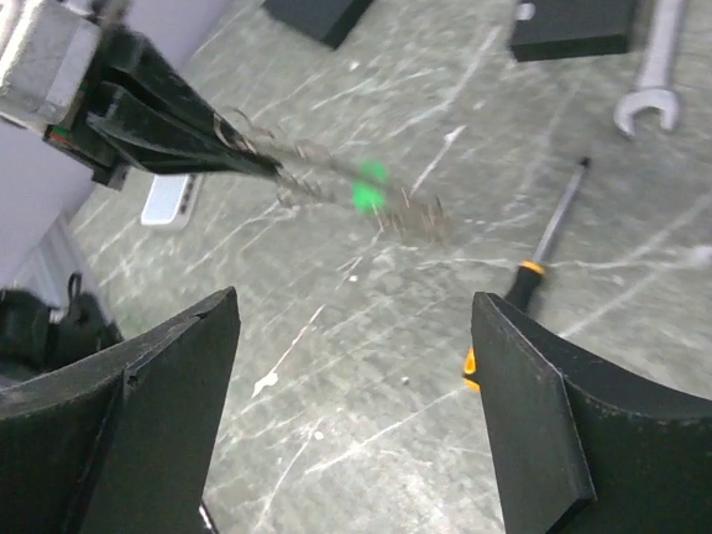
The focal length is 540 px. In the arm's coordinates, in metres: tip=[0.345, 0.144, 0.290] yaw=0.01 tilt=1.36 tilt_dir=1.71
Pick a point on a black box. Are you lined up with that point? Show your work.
Black box: pixel (572, 20)
Going straight down, the gripper lands at: (581, 416)
Offset right in the image ≈ 0.050 m
Offset up in the image ≈ 0.316 m
Image right, in the arm's axes = (cos(yaw), sin(yaw)) = (cos(0.01), sin(0.01)) = (1.000, 0.010)
Image up, in the arm's axes = (-sin(yaw), cos(yaw)) = (-0.010, 1.000)
Move = offset right × image right + offset up × image up = 0.050 × (1.000, 0.010) + 0.316 × (-0.010, 1.000) = (0.047, 0.317) m
Goal = tip + move = (0.345, 0.144) + (0.047, 0.317) = (0.392, 0.461) m
Distance to move = √(0.047² + 0.317²) = 0.320 m
Lined up (within 0.02 m)? 0.320 ≥ 0.02, so no
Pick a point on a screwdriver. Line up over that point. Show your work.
Screwdriver: pixel (529, 279)
Going straight down, the gripper lands at: (581, 416)
Offset right in the image ≈ -0.019 m
Offset up in the image ≈ 0.097 m
Image right, in the arm's axes = (cos(yaw), sin(yaw)) = (cos(0.01), sin(0.01)) = (1.000, 0.010)
Image up, in the arm's axes = (-sin(yaw), cos(yaw)) = (-0.010, 1.000)
Move = offset right × image right + offset up × image up = -0.019 × (1.000, 0.010) + 0.097 × (-0.010, 1.000) = (-0.020, 0.097) m
Goal = tip + move = (0.345, 0.144) + (-0.020, 0.097) = (0.325, 0.241) m
Distance to move = √((-0.020)² + 0.097²) = 0.099 m
Already lined up (within 0.02 m)? 0.099 ≥ 0.02, so no
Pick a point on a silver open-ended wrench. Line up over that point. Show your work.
Silver open-ended wrench: pixel (653, 95)
Going straight down, the gripper lands at: (581, 416)
Offset right in the image ≈ 0.092 m
Offset up in the image ≈ 0.228 m
Image right, in the arm's axes = (cos(yaw), sin(yaw)) = (cos(0.01), sin(0.01)) = (1.000, 0.010)
Image up, in the arm's axes = (-sin(yaw), cos(yaw)) = (-0.010, 1.000)
Move = offset right × image right + offset up × image up = 0.092 × (1.000, 0.010) + 0.228 × (-0.010, 1.000) = (0.090, 0.229) m
Goal = tip + move = (0.345, 0.144) + (0.090, 0.229) = (0.435, 0.373) m
Distance to move = √(0.090² + 0.229²) = 0.246 m
Already lined up (within 0.02 m)? 0.246 ≥ 0.02, so no
